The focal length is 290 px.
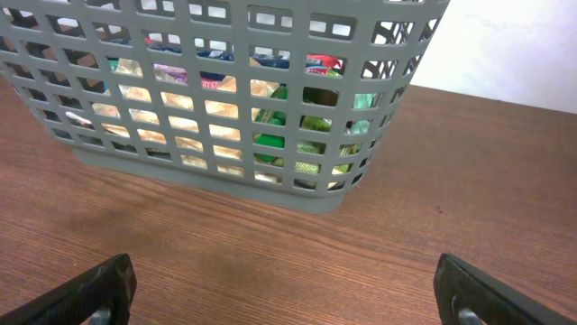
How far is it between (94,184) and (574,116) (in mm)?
765

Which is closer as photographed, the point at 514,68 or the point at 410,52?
the point at 410,52

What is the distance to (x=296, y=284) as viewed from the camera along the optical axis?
0.808 feet

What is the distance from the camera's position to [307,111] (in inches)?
8.12

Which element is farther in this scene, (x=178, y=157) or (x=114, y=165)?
(x=114, y=165)

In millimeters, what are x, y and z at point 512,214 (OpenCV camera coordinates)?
(255, 59, 326)

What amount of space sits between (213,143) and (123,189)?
0.14 meters

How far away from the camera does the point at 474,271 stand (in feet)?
0.26

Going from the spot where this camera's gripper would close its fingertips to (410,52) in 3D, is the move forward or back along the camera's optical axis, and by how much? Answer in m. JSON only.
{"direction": "forward", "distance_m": 0.078}

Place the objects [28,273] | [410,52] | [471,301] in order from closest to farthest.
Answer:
1. [471,301]
2. [410,52]
3. [28,273]

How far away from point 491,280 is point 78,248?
30.2cm

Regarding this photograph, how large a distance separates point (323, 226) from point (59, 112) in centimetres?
27.3

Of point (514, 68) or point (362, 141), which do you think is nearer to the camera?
point (362, 141)

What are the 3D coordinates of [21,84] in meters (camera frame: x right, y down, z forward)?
(-0.233, -0.068, 0.256)

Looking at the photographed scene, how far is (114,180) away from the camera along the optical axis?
1.055 ft

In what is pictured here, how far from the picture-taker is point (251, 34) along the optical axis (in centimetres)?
17.4

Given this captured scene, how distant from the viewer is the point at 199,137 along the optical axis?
0.823 ft

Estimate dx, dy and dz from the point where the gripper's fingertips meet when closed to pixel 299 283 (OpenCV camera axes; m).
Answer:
(0.012, 0.068, 0.153)

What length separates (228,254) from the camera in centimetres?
26.3

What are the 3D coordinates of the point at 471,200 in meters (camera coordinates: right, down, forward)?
(0.217, 0.045, 0.338)

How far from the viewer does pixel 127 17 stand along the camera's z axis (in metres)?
0.18

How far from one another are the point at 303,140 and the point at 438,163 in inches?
9.64

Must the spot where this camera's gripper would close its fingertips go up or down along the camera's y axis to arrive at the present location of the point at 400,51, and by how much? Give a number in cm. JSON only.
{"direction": "up", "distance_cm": 9.9}

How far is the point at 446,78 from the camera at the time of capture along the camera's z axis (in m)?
0.55

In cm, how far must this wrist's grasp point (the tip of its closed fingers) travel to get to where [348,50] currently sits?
13.0

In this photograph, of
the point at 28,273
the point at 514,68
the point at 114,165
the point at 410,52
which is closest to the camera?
the point at 410,52

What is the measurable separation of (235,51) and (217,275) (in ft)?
0.59
